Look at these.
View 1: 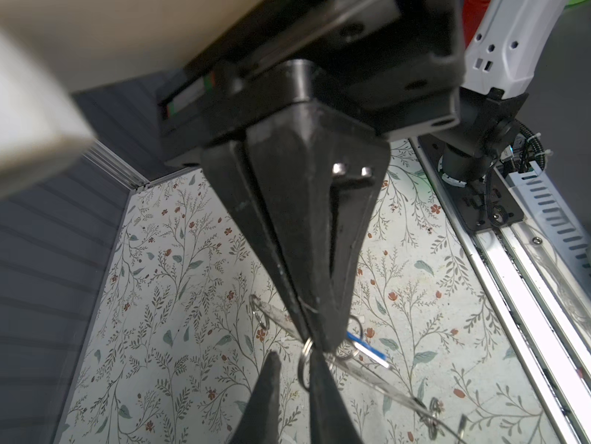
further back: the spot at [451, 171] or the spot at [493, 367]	The spot at [451, 171].
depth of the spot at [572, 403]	25.2 centimeters.
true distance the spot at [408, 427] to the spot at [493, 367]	11.5 centimeters.
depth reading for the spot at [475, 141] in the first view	28.9 centimeters.
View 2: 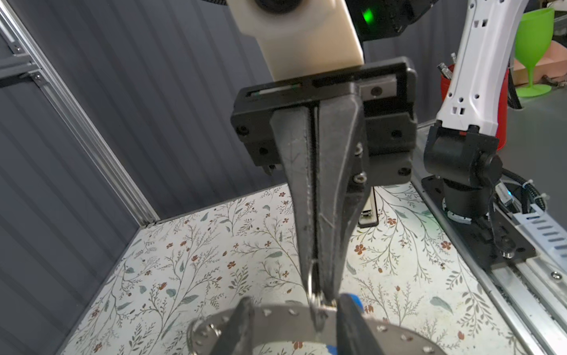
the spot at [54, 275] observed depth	58.4 centimeters.
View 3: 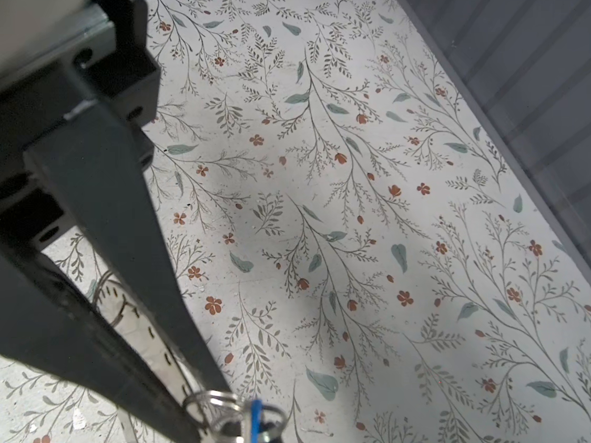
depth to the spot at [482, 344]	38.6 centimeters.
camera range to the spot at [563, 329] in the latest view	42.2 centimeters.
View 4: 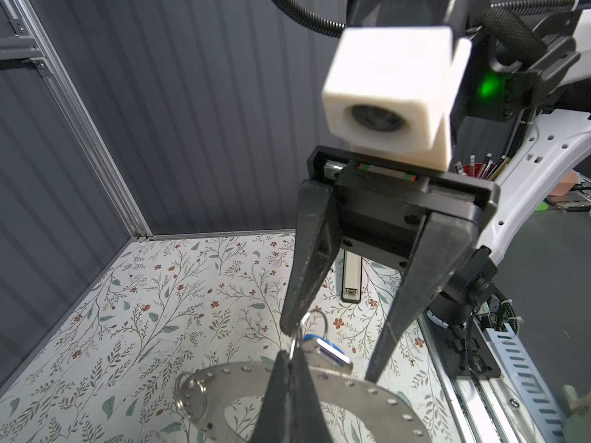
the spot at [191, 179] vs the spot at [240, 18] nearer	The spot at [240, 18].
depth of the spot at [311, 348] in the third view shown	33.4 centimeters.
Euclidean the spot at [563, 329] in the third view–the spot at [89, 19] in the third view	50.5 centimeters.
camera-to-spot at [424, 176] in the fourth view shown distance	12.9 centimeters.
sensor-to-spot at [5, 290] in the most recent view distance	44.5 centimeters.
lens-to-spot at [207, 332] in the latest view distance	45.9 centimeters.
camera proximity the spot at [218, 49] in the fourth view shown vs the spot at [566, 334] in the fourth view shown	The spot at [566, 334] in the fourth view shown.
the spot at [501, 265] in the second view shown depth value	35.3 centimeters.
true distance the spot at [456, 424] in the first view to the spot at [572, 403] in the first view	11.1 centimeters.
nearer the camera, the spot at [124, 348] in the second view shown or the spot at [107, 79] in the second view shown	The spot at [124, 348] in the second view shown.
